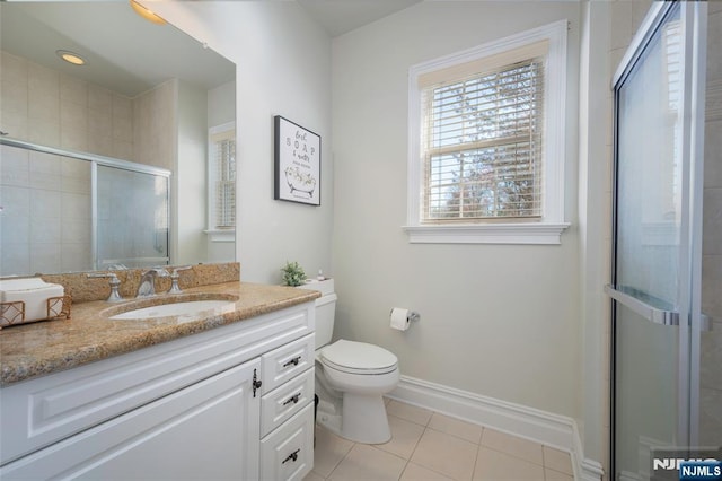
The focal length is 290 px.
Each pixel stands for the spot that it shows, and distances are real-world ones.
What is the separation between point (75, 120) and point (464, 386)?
2342mm

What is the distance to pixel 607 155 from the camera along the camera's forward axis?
1.26 metres

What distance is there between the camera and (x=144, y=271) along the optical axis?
1.23 m

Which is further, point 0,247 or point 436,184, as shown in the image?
point 436,184

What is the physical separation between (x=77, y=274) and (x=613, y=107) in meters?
2.25

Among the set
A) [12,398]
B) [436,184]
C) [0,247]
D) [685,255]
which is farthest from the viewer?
[436,184]

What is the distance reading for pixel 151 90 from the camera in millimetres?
1264

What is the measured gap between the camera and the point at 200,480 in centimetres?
86

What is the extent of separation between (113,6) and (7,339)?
1.25m

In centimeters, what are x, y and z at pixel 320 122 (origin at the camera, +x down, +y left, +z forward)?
(-92, 31, 225)

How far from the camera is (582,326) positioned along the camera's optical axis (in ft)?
4.58

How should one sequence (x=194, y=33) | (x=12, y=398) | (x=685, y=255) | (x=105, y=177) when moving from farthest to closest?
(x=194, y=33)
(x=105, y=177)
(x=685, y=255)
(x=12, y=398)

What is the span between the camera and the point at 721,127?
102cm

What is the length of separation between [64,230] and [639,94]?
215 cm

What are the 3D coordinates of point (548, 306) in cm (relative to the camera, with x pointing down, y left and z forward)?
(37, -107, 164)

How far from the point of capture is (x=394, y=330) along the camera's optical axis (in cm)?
210

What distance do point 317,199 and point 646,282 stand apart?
182cm

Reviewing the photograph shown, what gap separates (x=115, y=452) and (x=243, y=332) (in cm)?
40

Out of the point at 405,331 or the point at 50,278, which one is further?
the point at 405,331

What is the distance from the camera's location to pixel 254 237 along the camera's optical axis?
173 centimetres

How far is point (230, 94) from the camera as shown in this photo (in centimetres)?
158

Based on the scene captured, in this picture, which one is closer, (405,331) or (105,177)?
(105,177)

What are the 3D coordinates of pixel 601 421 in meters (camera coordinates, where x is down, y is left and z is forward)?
(0.79, -1.05, 1.26)
